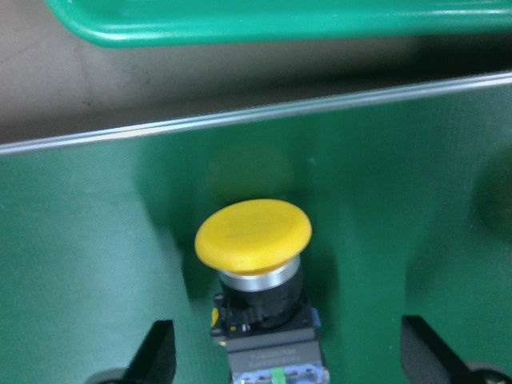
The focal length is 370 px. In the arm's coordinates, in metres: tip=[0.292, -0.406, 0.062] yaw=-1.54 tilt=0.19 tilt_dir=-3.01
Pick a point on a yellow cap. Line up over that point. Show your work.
Yellow cap: pixel (253, 236)
Spot straight below the gripper: (285, 328)
Offset right in the picture ≈ -0.013 m
Offset up in the picture ≈ 0.051 m
Picture right, in the arm's axes = (cos(yaw), sin(yaw)) = (cos(-1.54), sin(-1.54)) = (0.031, -1.000)
Picture up, in the arm's axes = (-sin(yaw), cos(yaw)) = (1.000, 0.031)
Move = offset right × picture right + offset up × picture up = -0.013 × (0.031, -1.000) + 0.051 × (1.000, 0.031) = (0.051, 0.015) m
New position = tip + move = (0.292, -0.406) + (0.051, 0.015) = (0.343, -0.391) m
Distance to move = √(0.051² + 0.015²) = 0.053 m
Lined up already (within 0.02 m)? 0.053 ≥ 0.02, so no
